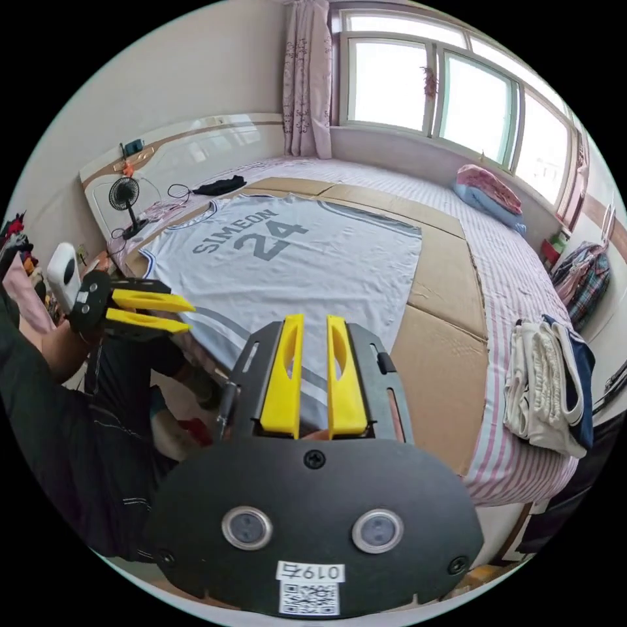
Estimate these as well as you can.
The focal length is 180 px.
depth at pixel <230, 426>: 6 centimetres
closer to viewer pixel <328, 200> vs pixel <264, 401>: pixel <264, 401>
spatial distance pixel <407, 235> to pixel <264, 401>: 72 centimetres
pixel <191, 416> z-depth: 83 centimetres
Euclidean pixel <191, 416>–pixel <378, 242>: 124 centimetres
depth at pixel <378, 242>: 54 centimetres
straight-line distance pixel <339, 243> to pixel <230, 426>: 56 centimetres
